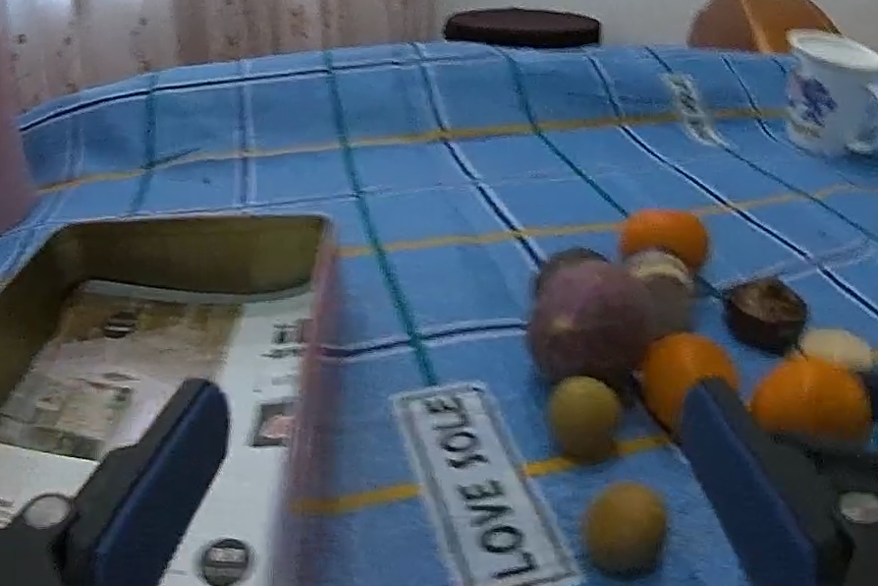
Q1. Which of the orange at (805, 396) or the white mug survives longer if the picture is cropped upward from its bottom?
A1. the white mug

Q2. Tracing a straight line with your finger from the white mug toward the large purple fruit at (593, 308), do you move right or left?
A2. left

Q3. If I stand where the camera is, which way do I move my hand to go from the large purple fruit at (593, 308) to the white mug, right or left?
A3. right

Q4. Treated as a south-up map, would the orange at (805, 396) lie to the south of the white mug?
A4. no

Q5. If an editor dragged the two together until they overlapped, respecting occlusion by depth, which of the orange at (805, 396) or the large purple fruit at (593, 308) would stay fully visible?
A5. the orange

